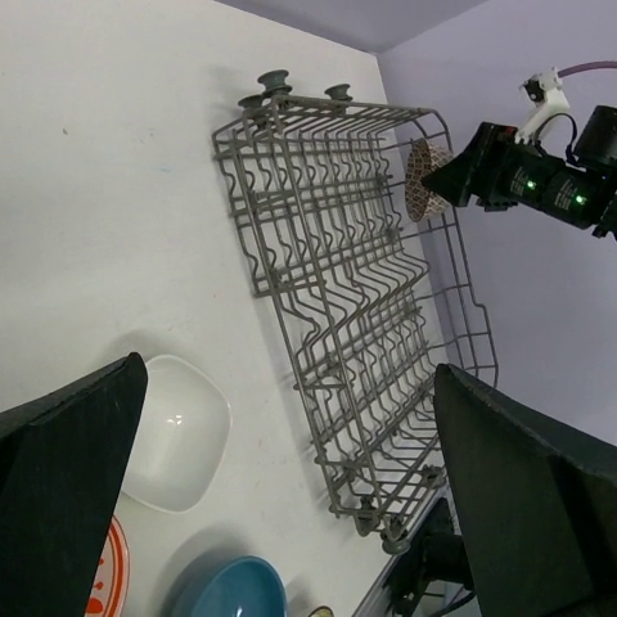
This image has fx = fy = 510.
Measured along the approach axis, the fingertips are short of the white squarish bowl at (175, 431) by 10 cm.
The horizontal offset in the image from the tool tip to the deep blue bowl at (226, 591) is 6 cm to the left.
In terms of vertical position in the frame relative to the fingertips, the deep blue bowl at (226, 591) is further down.
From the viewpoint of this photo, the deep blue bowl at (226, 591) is 42 cm away.
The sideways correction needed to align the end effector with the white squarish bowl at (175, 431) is 10 cm to the left.
